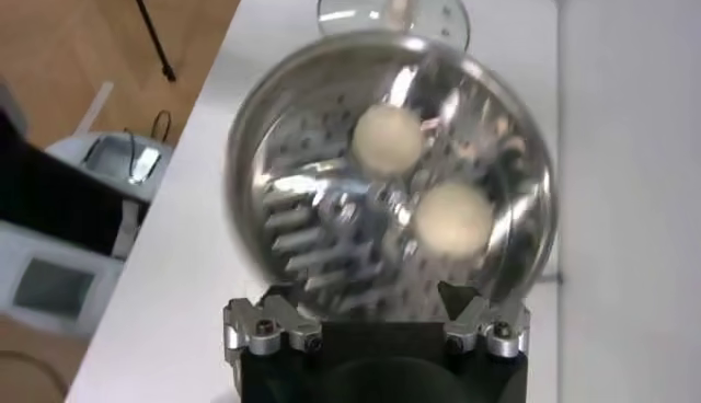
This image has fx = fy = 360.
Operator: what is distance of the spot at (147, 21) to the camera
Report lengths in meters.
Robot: approx. 1.23 meters
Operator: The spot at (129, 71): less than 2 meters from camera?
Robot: yes
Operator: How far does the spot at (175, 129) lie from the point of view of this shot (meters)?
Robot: approx. 1.33 meters
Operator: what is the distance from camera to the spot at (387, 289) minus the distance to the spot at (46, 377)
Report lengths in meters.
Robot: approx. -0.69 meters
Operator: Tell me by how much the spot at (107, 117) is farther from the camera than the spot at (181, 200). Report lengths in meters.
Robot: approx. 0.82 meters
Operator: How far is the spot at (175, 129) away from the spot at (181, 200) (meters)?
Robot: approx. 0.97 meters
